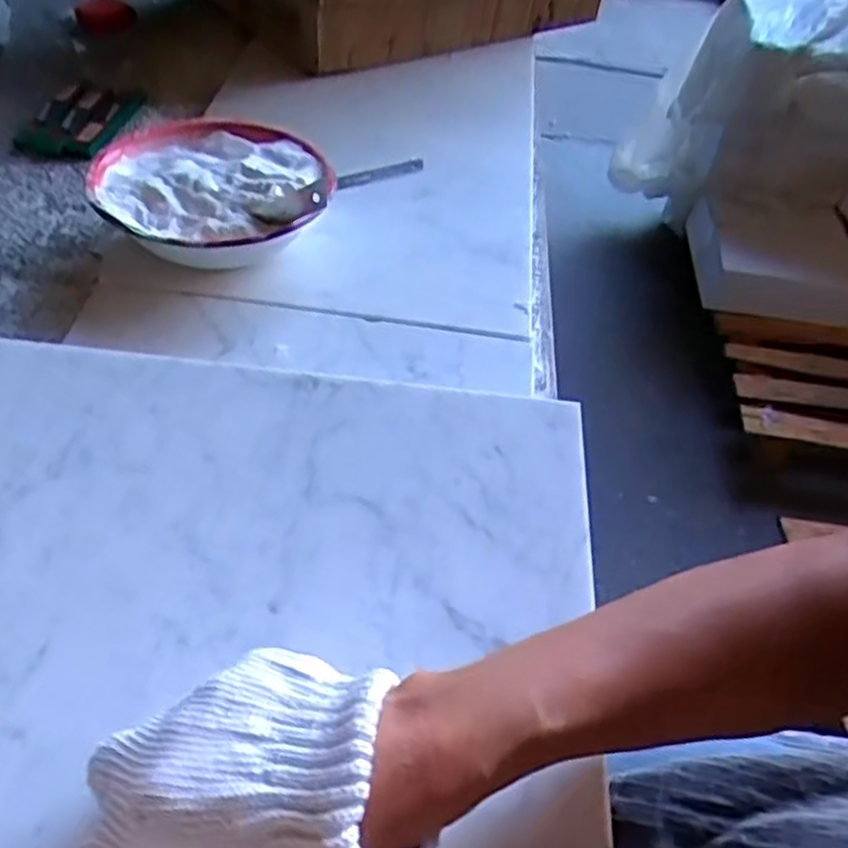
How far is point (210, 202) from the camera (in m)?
0.527
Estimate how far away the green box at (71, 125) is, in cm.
68.4
